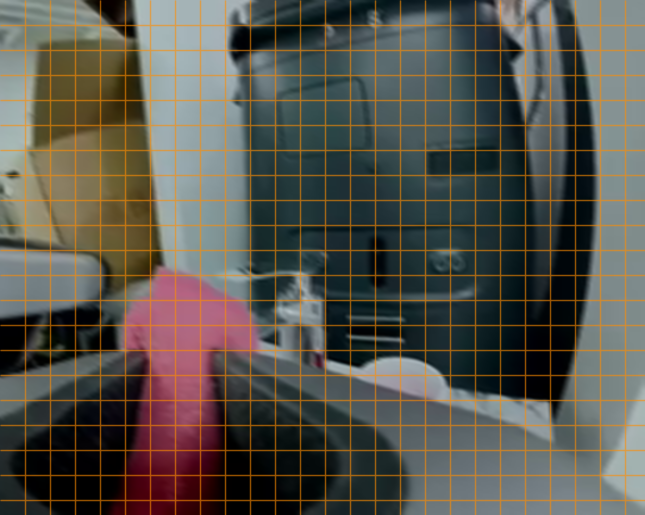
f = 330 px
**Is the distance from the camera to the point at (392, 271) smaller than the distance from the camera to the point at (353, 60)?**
No

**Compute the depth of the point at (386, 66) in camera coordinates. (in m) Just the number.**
0.523

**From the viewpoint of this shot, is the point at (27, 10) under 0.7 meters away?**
No

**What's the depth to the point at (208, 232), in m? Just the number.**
0.840

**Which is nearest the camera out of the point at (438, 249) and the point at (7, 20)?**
point at (438, 249)

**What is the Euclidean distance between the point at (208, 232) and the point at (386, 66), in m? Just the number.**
0.579

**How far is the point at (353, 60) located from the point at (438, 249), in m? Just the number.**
0.346

